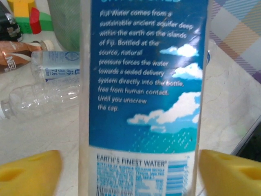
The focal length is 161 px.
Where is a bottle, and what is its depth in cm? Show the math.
Location: (144, 98)
Edge pixels: (82, 96), (201, 99)
Size in pixels = √((201 − 82)² + (99 − 96)²) = 119 px
Actual size ≈ 4.6 cm
Distance = focal length × actual size / size in pixels = 161 × 4.6 / 119 = 6.2 cm
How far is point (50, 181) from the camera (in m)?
0.081
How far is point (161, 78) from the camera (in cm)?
5.7
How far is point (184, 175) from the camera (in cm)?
6.2
